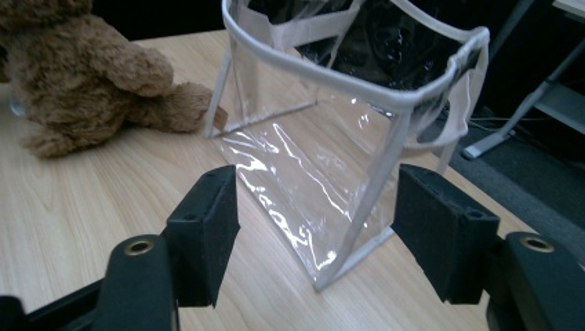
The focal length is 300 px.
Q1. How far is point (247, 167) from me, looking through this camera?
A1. Approx. 0.377 metres

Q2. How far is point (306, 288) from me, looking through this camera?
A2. Approx. 0.288 metres

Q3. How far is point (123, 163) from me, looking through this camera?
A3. Approx. 0.346 metres

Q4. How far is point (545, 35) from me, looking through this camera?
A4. Approx. 1.558 metres

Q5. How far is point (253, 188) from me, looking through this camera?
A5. Approx. 0.357 metres

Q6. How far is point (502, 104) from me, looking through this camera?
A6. Approx. 1.846 metres

